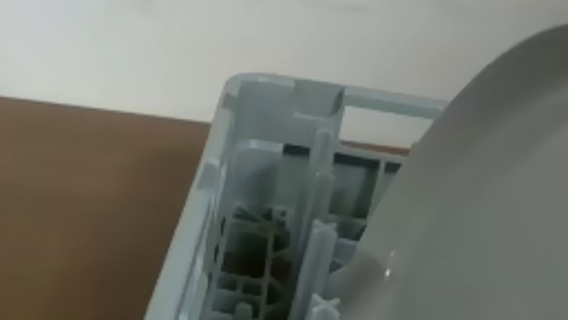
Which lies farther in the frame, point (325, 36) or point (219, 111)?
point (325, 36)

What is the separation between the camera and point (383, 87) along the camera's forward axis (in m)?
0.638

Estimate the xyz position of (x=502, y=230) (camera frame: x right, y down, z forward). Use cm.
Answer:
(7.6, 2.6, 27.4)

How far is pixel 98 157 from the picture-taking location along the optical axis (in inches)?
21.37

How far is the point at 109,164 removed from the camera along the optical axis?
535 millimetres

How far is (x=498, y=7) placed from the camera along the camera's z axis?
0.616 meters

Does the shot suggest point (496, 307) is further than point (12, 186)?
No

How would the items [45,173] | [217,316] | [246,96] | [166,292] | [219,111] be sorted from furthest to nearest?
1. [45,173]
2. [246,96]
3. [219,111]
4. [217,316]
5. [166,292]

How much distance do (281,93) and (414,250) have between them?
163 mm

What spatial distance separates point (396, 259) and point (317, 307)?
0.087m

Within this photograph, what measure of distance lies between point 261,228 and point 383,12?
0.806 feet

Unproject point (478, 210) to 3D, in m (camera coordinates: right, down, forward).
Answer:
(0.073, 0.020, 0.295)

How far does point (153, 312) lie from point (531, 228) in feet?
0.425

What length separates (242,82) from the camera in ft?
1.454

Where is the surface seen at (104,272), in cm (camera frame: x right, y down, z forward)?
(-10.6, 6.7, 41.2)

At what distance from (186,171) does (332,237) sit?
0.860ft

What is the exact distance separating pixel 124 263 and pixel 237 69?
24.9cm

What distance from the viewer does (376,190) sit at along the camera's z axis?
47.7 centimetres

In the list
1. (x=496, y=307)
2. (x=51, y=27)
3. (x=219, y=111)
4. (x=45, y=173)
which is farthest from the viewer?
(x=51, y=27)

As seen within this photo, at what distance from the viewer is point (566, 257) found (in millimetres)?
233

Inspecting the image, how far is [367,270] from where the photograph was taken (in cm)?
34.3

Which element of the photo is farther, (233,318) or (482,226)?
(233,318)

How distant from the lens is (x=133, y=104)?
629 mm
